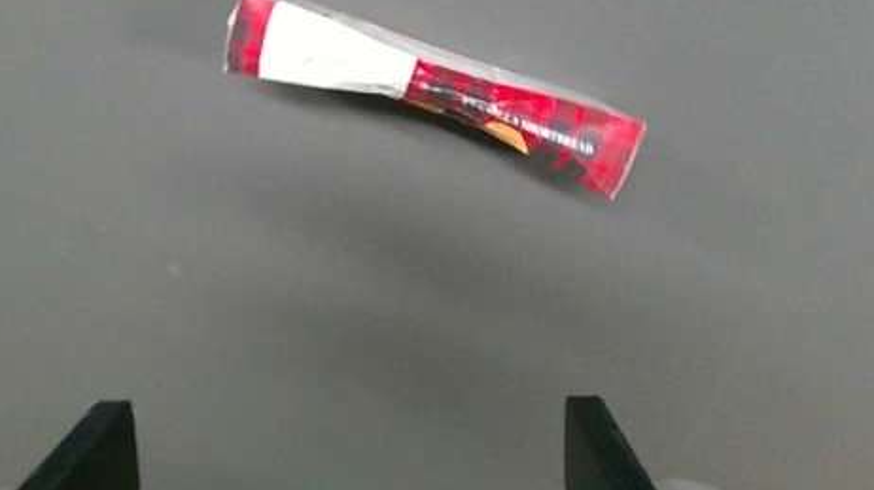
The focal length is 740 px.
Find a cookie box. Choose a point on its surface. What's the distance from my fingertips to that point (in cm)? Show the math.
Where the fingertips would meet: pixel (344, 405), depth ≈ 16.3 cm
Cookie box: pixel (432, 91), depth ≈ 35.4 cm
Ahead = object depth − fingertip depth = 35.4 − 16.3 = 19.1 cm
Right of the fingertips ≈ 2.8 cm
Down from the fingertips ≈ -9.0 cm
Total distance = √(ahead² + right² + down²) = √(19.1² + 2.8² + (-9.0)²) = 21.3 cm
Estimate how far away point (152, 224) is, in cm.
49.6
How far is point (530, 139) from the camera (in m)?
0.365
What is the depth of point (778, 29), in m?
0.450
